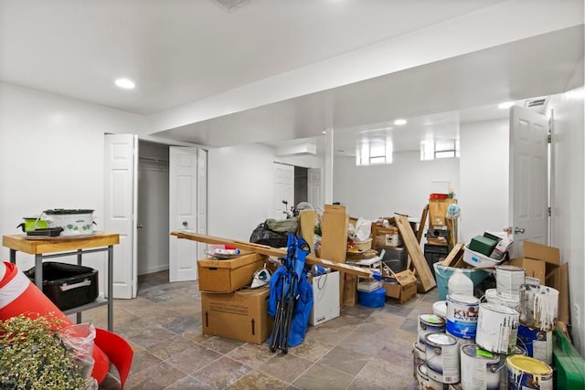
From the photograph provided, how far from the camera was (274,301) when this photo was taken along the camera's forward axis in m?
2.63

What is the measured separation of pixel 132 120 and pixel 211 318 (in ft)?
9.98

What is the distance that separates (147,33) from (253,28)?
0.79 meters

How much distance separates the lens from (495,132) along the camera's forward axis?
443cm

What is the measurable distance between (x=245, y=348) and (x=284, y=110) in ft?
7.69

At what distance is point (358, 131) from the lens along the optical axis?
5.14m

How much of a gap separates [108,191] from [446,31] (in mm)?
4154

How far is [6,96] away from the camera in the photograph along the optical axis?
3.03 m

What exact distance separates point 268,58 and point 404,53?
110 centimetres

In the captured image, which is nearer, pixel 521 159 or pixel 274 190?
pixel 521 159

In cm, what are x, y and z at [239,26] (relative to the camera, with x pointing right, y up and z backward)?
(-38, 119, -205)

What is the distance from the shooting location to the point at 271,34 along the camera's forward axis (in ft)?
6.99

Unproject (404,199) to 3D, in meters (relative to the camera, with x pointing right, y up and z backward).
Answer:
(2.75, -0.11, -7.12)

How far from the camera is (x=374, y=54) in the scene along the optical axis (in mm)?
2252

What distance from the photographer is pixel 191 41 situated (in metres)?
2.24

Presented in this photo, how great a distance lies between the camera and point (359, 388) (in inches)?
80.1

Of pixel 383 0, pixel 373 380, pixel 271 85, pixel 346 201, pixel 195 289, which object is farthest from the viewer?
pixel 346 201

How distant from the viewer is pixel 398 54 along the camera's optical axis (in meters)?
2.15

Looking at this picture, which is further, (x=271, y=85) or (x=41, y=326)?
(x=271, y=85)

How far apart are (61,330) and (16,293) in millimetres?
534

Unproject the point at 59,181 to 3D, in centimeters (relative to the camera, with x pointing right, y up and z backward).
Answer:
(-276, 16, -343)

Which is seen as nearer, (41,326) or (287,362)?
(41,326)

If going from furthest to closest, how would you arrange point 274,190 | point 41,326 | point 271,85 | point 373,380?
point 274,190
point 271,85
point 373,380
point 41,326
